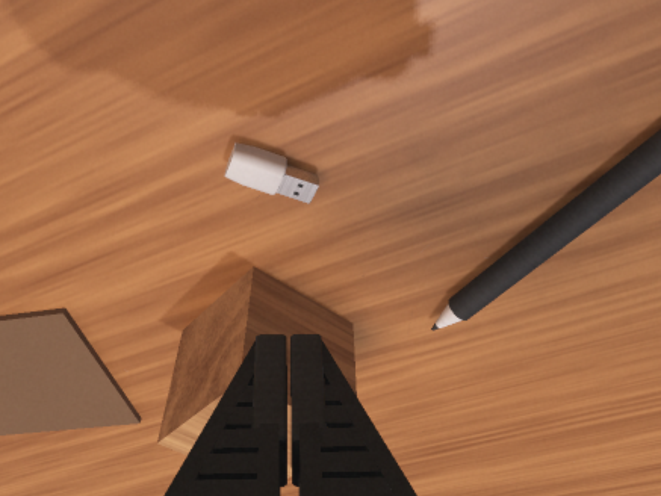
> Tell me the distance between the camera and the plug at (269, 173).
I'd say 18.3 cm.
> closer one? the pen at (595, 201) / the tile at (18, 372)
The pen.
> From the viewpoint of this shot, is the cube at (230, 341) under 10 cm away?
Nope.
